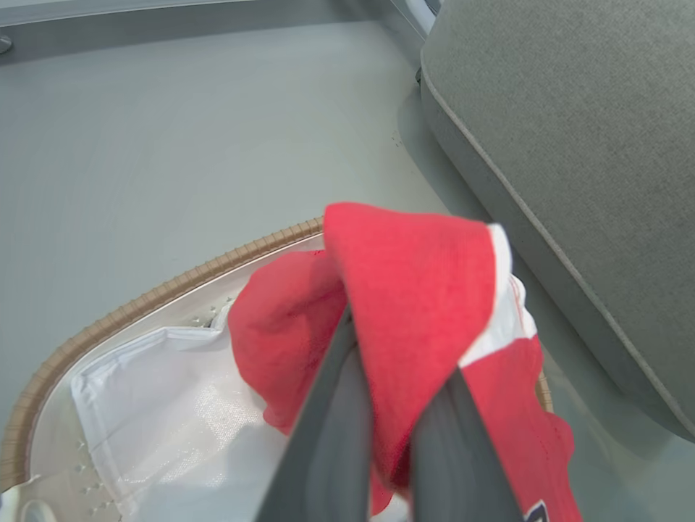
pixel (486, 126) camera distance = 382 millimeters.
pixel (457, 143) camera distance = 435 millimeters.
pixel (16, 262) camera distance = 383 millimeters.
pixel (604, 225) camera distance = 304 millimeters.
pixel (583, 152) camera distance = 298 millimeters.
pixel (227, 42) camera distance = 572 millimeters.
